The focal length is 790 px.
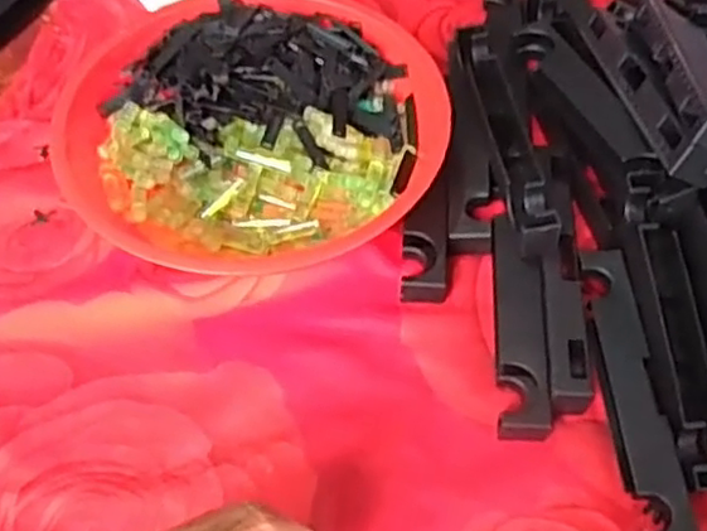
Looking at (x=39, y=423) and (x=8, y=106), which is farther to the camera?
(x=8, y=106)

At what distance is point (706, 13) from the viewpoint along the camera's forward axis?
569 millimetres

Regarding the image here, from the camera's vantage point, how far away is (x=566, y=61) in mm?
580

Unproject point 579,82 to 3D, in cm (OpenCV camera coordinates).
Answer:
(16.2, -13.0, 56.2)

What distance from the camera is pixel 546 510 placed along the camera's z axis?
1.481ft

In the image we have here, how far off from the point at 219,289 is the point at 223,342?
0.04 m

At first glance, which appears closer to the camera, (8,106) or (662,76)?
(662,76)

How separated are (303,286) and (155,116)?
160mm

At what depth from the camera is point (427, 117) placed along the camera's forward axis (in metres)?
0.54

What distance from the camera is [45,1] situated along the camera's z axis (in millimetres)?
718

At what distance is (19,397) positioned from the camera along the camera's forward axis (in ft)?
1.66

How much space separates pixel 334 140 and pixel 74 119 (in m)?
0.17

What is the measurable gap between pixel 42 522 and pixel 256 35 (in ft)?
1.13

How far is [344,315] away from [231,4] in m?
0.25

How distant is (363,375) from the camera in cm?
49.5

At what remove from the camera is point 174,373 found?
0.51m

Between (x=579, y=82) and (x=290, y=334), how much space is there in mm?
272

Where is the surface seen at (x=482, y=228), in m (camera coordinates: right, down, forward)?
(0.089, -0.024, 0.540)

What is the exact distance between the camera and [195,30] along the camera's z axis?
0.57 meters

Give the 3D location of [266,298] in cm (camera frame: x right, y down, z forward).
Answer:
(-5.6, 2.2, 52.9)
